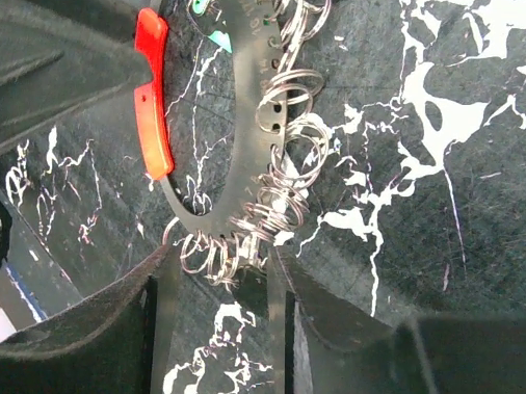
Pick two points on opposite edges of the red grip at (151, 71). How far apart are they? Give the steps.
Physical span ≈ 8.2 cm
Endpoints: (149, 8), (155, 179)
Span in pixels = √((155 − 149)² + (179 − 8)²) = 171 px
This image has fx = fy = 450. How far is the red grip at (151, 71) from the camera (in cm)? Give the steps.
Distance from the camera = focal length × physical span / span in pixels = 450 × 8.2 / 171 = 21.6 cm
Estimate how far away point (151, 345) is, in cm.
10.5
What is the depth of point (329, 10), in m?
0.16
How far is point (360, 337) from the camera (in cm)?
7.2
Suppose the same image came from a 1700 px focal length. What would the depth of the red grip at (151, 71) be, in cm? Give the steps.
Distance from the camera = focal length × physical span / span in pixels = 1700 × 8.2 / 171 = 81.5 cm
